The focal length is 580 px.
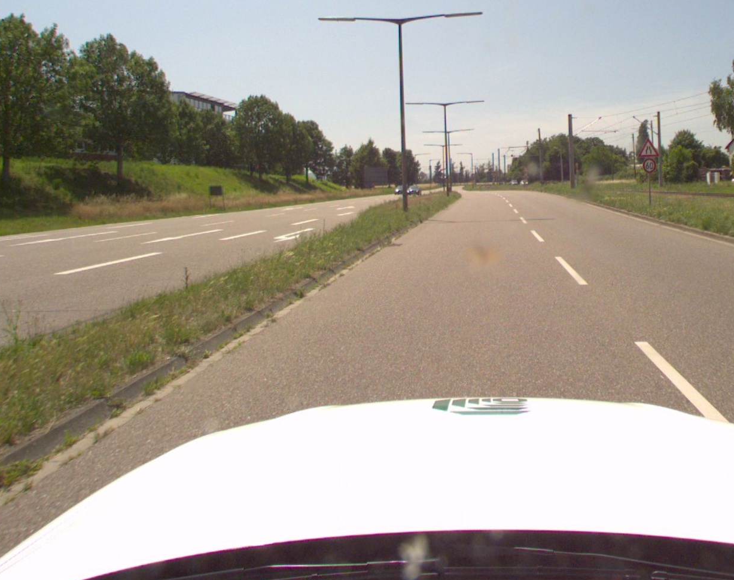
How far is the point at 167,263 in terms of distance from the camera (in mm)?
12543

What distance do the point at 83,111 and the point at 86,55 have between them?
8.86 meters

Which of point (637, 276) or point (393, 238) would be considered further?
point (393, 238)

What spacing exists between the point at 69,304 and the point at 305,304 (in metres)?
3.21

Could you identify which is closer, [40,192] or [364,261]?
[364,261]

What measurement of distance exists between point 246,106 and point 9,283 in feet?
207

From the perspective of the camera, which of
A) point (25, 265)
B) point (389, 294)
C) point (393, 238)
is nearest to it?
point (389, 294)

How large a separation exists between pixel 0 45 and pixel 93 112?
1147cm

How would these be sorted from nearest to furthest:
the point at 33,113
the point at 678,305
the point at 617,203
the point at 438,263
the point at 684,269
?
the point at 678,305 < the point at 684,269 < the point at 438,263 < the point at 617,203 < the point at 33,113

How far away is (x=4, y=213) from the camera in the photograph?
32893 millimetres

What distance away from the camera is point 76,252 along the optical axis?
50.8ft

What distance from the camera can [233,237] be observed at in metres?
18.1

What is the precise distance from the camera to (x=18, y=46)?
33.0 m

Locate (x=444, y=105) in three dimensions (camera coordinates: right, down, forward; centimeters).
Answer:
(727, -1673, 5144)

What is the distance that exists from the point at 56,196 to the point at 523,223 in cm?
3144

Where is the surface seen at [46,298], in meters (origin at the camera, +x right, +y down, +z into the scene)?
(-4.28, 0.00, 9.11)

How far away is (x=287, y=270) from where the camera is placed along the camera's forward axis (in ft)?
30.2

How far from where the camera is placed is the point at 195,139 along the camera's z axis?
70.4 metres

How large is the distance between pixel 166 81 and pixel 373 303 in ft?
142

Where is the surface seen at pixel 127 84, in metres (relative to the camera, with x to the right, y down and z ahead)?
(-16.41, -14.35, 42.31)

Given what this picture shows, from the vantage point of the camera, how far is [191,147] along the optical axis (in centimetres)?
7033

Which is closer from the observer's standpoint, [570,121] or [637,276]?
[637,276]

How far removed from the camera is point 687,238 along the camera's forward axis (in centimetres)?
1250
